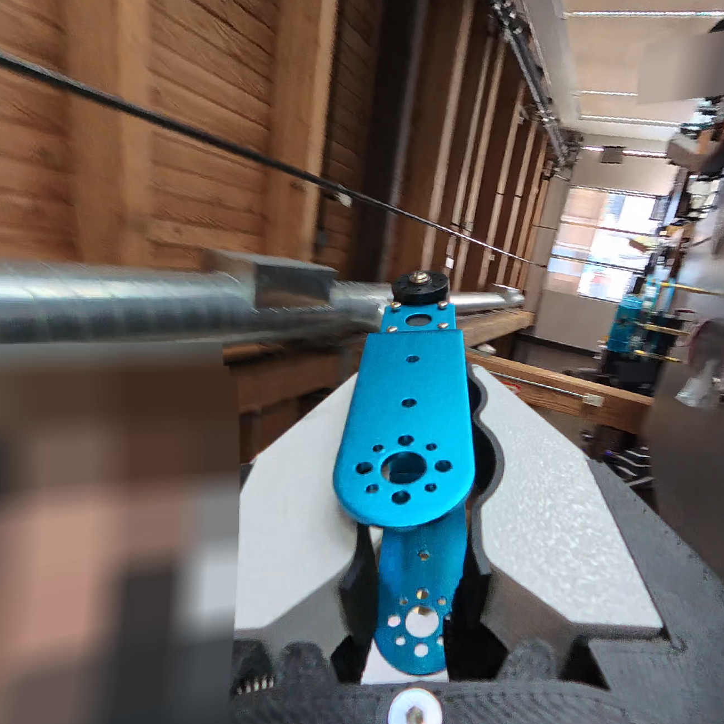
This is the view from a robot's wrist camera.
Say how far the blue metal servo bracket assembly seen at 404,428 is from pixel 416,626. ~45 mm
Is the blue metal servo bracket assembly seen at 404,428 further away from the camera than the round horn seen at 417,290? no
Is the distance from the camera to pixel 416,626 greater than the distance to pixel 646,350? no
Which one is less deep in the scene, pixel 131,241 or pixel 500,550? pixel 500,550
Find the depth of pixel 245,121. ~2969 mm
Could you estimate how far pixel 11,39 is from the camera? ~1997 mm
